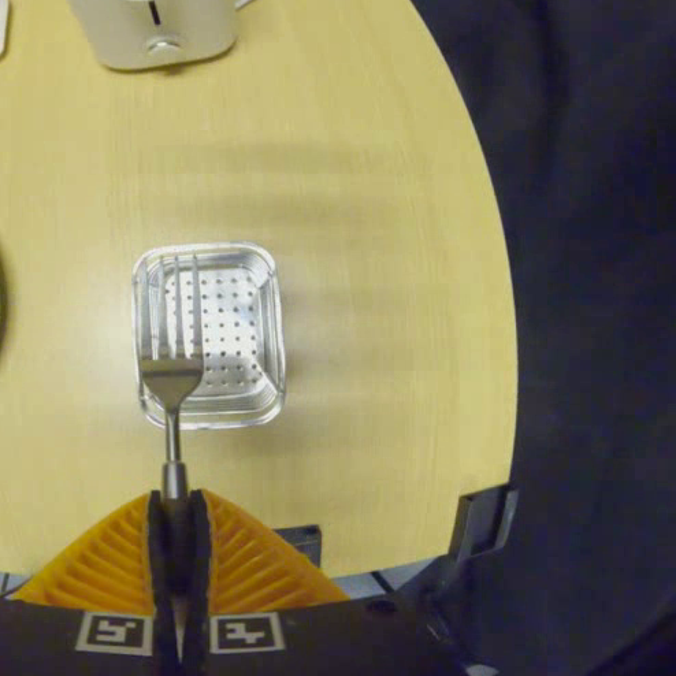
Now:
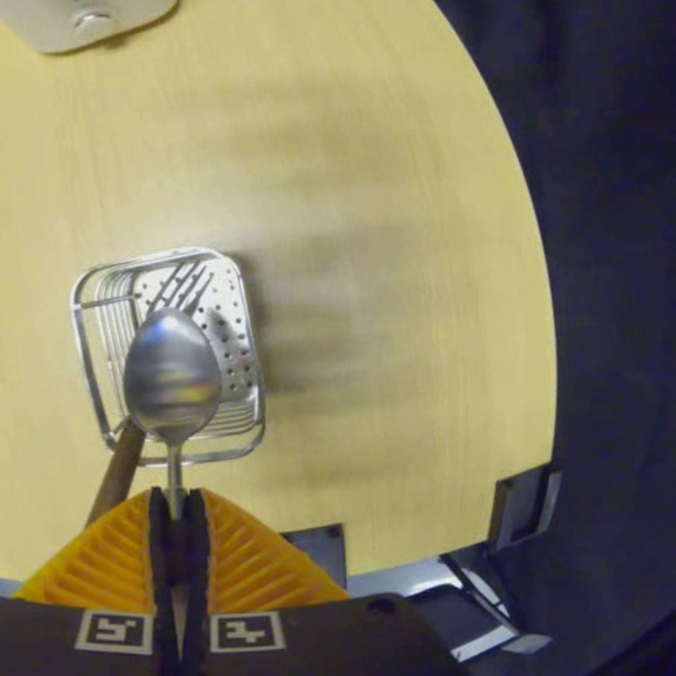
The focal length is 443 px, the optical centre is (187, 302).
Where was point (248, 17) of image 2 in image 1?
[292, 68]
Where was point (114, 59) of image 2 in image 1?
[170, 85]
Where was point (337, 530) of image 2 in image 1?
[314, 531]
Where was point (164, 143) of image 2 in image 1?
[206, 166]
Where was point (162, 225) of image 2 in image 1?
[194, 239]
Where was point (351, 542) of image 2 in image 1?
[326, 544]
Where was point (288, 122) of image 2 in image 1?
[313, 163]
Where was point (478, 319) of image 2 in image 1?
[453, 346]
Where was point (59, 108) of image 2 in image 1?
[115, 121]
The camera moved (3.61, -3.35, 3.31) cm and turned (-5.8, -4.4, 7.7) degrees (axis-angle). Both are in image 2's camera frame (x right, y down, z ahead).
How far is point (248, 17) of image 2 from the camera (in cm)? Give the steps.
Match in image 1: (292, 68)
Lens distortion: too large to triangulate
Estimated depth ≈ 26.4 cm
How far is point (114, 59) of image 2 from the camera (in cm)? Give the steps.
Match in image 1: (170, 85)
Lens distortion: too large to triangulate
Estimated depth ≈ 28.4 cm
